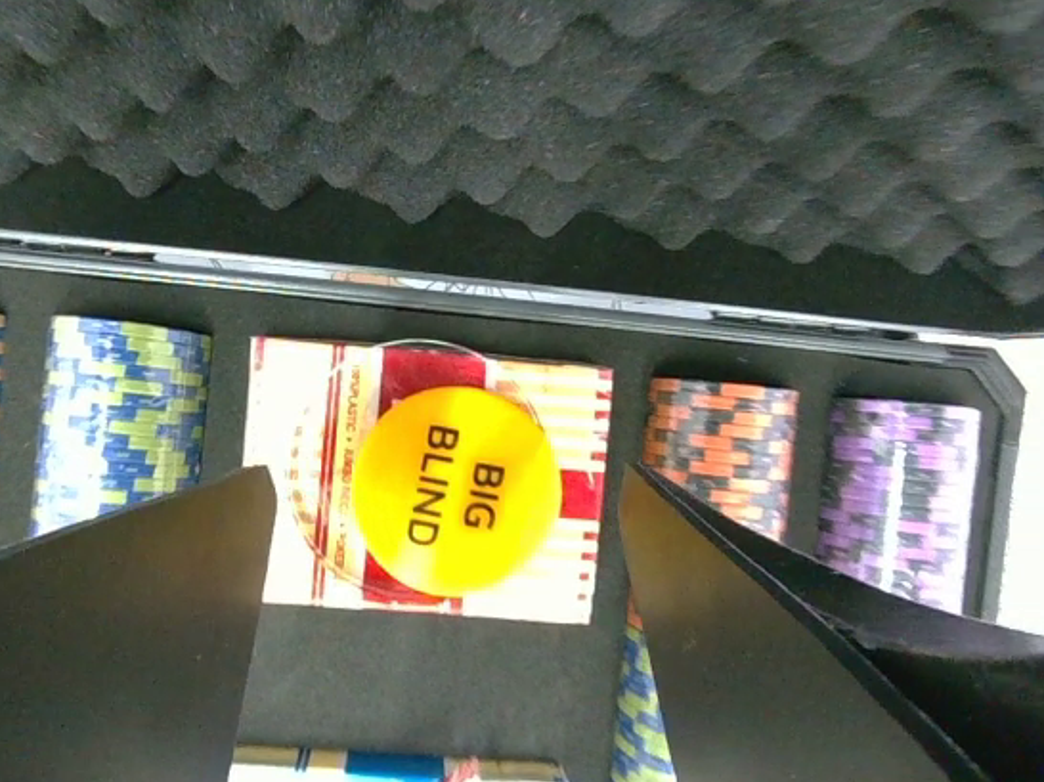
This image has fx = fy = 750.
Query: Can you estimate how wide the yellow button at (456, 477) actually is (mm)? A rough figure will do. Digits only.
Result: 48
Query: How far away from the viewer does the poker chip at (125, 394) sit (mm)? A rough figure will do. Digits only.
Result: 175
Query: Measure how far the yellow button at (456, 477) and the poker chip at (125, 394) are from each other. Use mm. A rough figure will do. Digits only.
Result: 80
